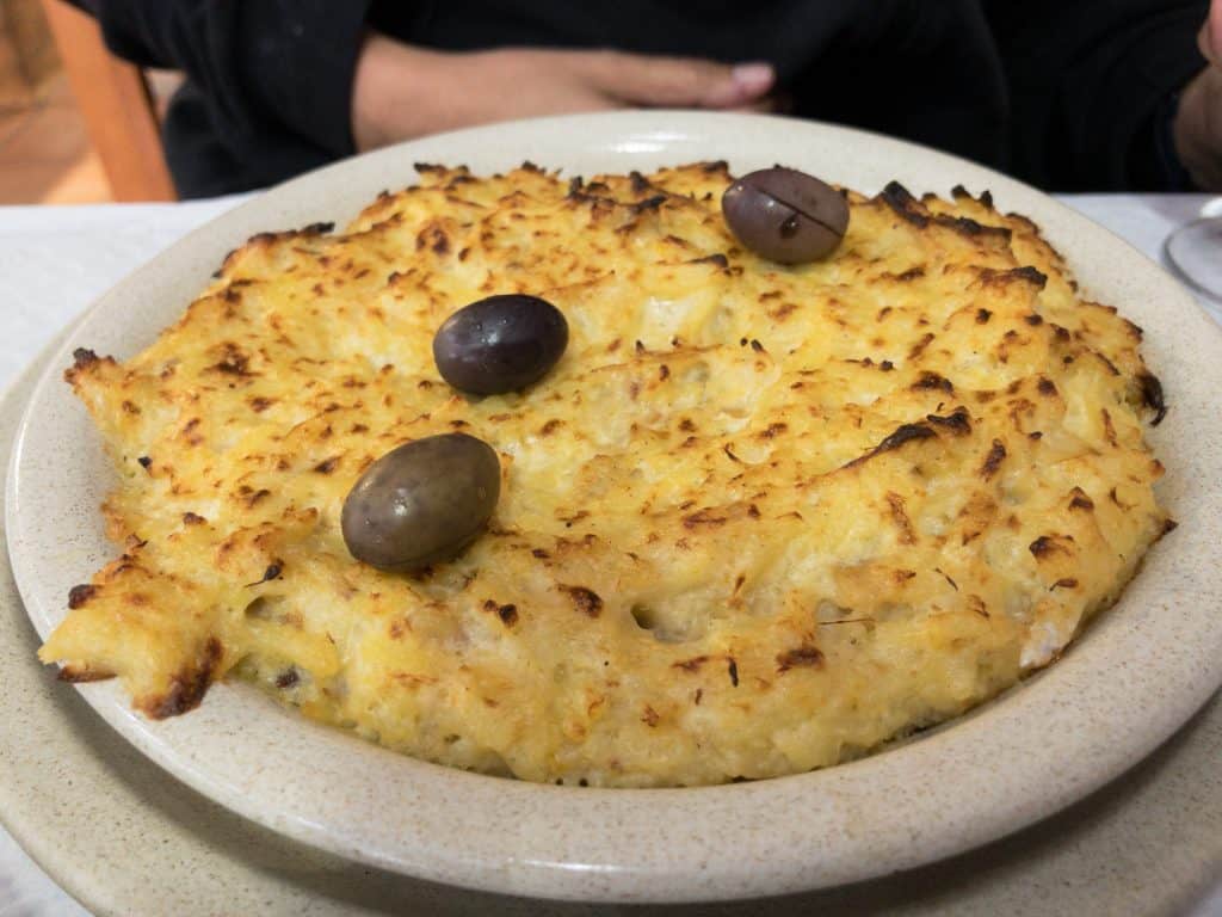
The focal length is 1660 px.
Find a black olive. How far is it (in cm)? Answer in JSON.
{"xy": [421, 502], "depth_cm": 22.8}
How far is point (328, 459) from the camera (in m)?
0.251
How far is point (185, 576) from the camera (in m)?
0.232
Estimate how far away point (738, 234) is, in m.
0.286
